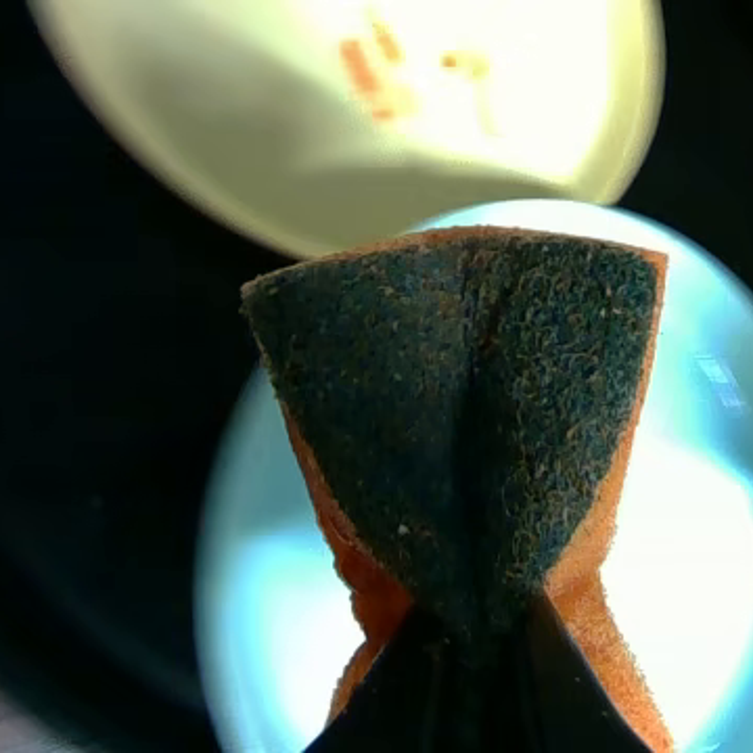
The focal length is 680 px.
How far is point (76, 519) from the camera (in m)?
0.162
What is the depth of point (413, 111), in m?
0.211
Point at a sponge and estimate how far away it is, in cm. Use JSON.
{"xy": [457, 341], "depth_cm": 8.7}
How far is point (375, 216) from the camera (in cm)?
20.1
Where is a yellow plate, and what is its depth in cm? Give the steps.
Location: (335, 118)
Endpoints: (109, 128), (653, 128)
Size in pixels = 653 − 109 = 544 px
Actual size ≈ 16.6 cm
Depth = focal length × actual size ÷ size in pixels = 680 × 16.6 ÷ 544 = 20.8 cm
